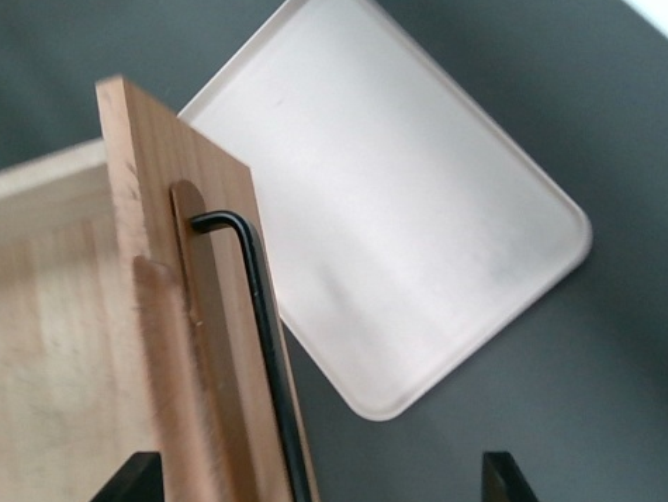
- How far off is the tray at pixel x=387, y=190 from whoever took this picture? Not visible? Then just say "missing".
- 53.1 centimeters
- Can you tell if the spot at pixel x=656, y=54 is closer to the camera than the spot at pixel x=148, y=453? (yes/no)
- no
- Which sits in front relative to the camera, the spot at pixel x=286, y=68 or the spot at pixel x=554, y=82?
- the spot at pixel x=554, y=82
